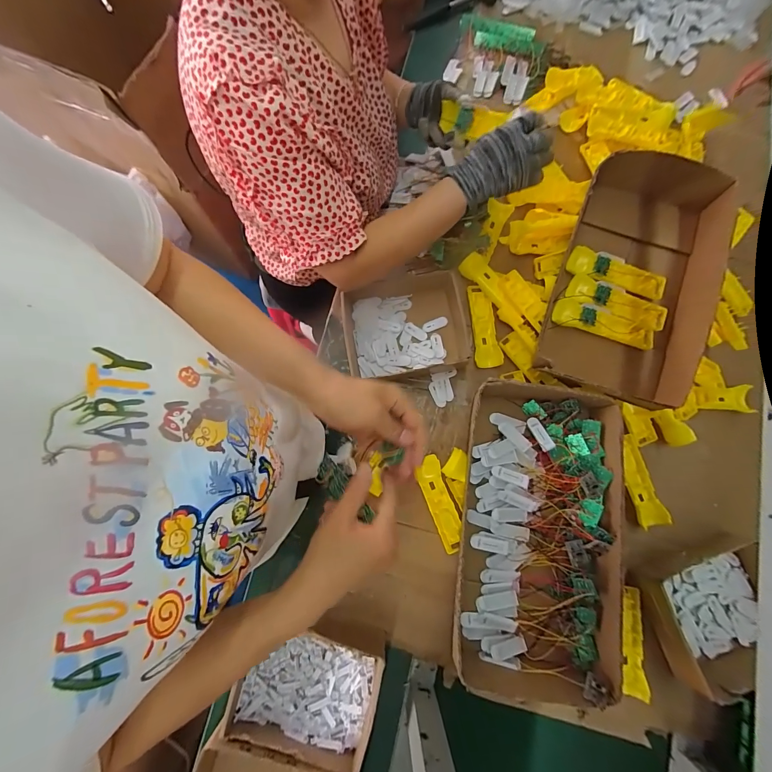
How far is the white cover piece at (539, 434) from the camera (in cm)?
57.5
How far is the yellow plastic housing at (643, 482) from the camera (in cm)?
62.1
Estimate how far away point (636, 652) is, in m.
0.56
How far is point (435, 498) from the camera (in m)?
0.59
